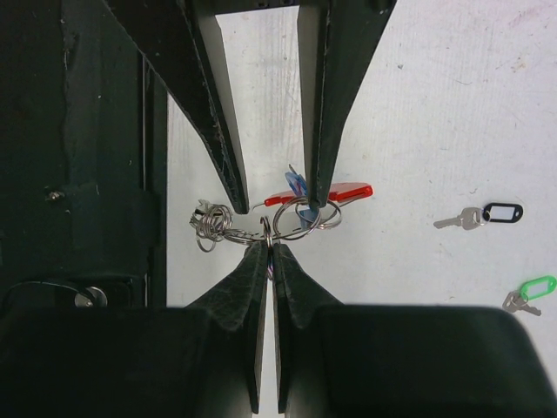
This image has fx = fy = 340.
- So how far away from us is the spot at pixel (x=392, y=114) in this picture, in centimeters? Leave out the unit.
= 34.2
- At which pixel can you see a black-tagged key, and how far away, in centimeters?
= (x=487, y=214), 36.9 centimeters
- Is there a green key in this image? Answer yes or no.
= Yes.
